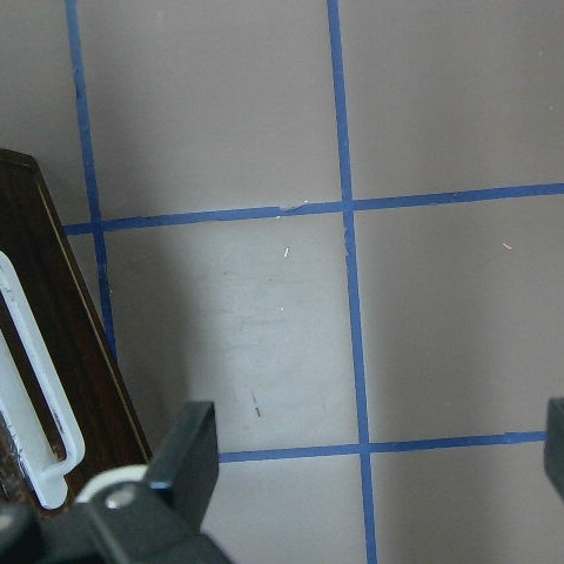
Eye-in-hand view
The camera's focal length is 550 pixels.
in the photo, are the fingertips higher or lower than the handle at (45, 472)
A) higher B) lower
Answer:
A
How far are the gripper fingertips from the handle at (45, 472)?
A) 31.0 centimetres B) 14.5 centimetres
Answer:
A
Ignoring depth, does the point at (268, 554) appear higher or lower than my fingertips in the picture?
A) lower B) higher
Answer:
A
